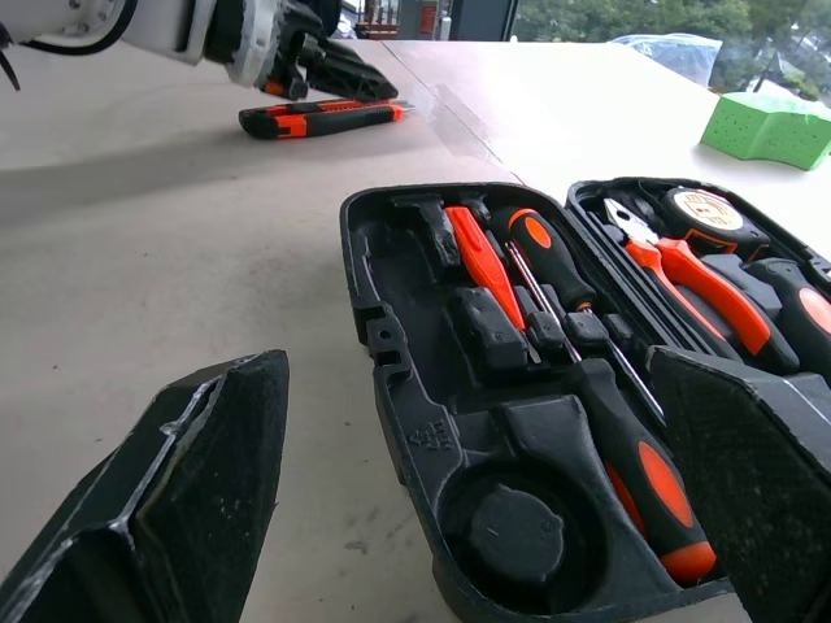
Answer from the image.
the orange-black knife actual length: 143 mm
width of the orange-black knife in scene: 27 mm
